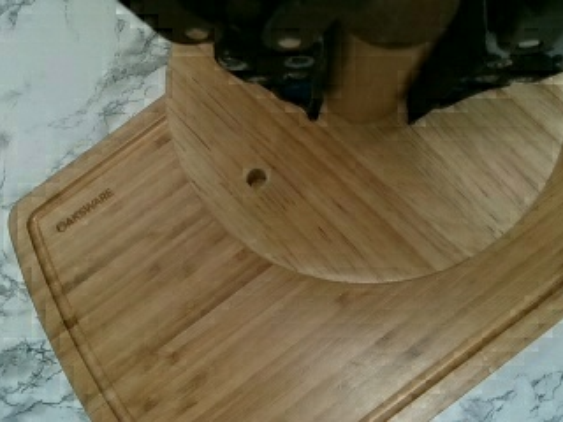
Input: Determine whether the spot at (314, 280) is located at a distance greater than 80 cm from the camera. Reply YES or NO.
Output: NO
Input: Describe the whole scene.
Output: A wooden cutting board with a groove near its edge and the word OAKSWARE in one corner lies on a white and grey marble-patterned surface. Over it is a round wooden piece with a small hole, and a black gripper is around a wooden post at the top of the view.
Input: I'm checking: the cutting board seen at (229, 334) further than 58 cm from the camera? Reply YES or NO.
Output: NO
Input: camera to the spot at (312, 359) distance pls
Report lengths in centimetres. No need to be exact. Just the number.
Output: 36
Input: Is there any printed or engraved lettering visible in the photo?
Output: Yes, there is lettering visible in the photo.
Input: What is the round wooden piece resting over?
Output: The round wooden piece is over a rectangular wooden cutting board.
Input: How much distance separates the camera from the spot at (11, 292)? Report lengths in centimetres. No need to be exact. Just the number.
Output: 41
